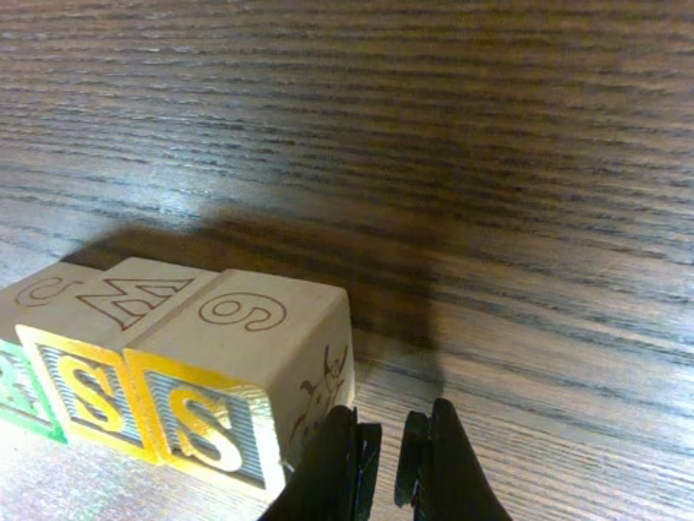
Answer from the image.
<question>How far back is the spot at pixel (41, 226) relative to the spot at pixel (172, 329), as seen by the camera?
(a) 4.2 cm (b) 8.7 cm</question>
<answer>(a) 4.2 cm</answer>
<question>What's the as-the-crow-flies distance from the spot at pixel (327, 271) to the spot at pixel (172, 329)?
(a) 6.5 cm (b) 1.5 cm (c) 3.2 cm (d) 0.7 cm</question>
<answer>(c) 3.2 cm</answer>
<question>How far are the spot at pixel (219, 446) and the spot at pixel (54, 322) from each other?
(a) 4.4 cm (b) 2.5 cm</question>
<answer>(a) 4.4 cm</answer>
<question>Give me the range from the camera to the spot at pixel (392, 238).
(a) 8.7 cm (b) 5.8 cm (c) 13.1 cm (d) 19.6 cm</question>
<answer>(a) 8.7 cm</answer>
